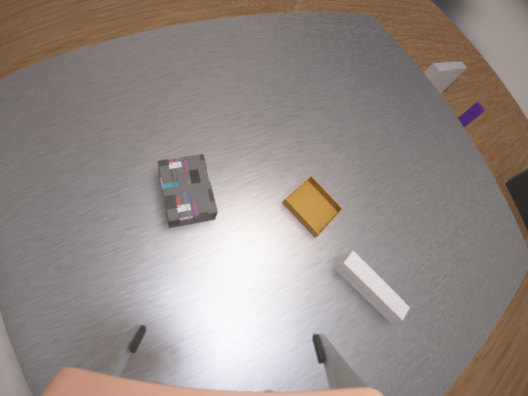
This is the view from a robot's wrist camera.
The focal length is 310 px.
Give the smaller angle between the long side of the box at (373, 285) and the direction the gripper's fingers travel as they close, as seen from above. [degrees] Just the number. 40
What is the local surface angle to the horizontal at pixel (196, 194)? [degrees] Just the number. 0
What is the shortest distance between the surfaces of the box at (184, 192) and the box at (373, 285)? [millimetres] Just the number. 189
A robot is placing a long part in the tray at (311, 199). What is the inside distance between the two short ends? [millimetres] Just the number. 71
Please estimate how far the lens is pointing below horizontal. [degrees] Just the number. 62
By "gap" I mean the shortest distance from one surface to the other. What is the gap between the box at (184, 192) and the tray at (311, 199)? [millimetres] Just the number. 106
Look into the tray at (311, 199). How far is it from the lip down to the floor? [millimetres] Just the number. 14
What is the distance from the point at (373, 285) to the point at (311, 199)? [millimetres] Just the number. 163
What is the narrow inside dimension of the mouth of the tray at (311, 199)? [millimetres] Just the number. 61
